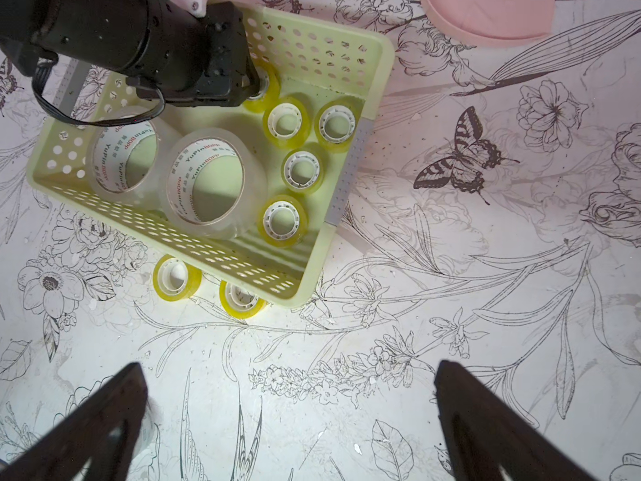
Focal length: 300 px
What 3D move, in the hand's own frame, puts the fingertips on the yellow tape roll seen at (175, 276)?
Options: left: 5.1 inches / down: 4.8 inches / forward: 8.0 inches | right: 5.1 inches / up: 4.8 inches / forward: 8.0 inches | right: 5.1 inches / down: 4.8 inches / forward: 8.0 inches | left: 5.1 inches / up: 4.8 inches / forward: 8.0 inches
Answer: left: 5.1 inches / down: 4.8 inches / forward: 8.0 inches
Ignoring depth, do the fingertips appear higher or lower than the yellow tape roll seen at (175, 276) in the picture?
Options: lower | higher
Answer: lower
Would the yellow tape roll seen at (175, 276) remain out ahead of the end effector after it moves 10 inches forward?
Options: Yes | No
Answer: No
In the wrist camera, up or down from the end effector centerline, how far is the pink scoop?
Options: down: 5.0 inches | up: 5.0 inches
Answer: up: 5.0 inches
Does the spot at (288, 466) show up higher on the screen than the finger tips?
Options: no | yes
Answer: no
